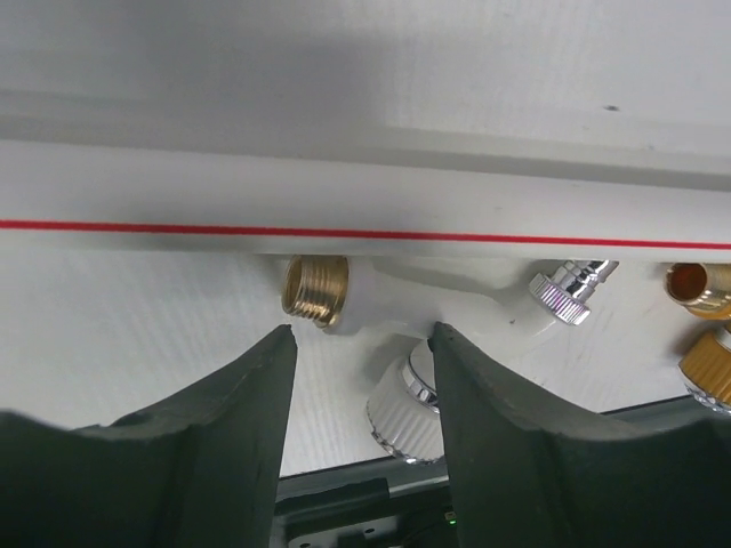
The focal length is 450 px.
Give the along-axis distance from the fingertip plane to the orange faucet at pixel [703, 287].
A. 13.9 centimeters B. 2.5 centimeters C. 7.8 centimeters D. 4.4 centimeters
B
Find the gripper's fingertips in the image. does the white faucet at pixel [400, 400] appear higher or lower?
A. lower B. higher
A
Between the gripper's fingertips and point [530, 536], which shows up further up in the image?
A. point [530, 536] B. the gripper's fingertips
B
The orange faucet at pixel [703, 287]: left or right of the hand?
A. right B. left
A
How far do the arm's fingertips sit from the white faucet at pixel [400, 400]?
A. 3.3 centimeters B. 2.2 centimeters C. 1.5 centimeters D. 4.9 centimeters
A
